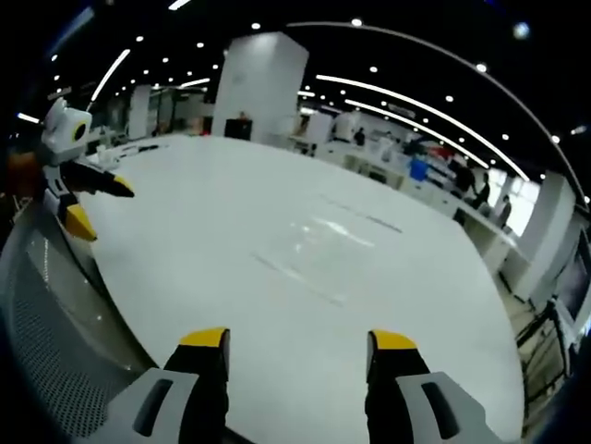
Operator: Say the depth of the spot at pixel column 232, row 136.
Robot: 238 centimetres
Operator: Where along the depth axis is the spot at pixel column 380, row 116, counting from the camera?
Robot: 444 centimetres
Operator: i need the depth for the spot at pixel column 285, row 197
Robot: 54 centimetres
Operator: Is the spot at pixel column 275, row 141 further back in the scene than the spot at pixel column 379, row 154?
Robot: Yes
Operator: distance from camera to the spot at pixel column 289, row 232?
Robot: 39 centimetres
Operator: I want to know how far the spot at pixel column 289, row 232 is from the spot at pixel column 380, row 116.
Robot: 584 centimetres
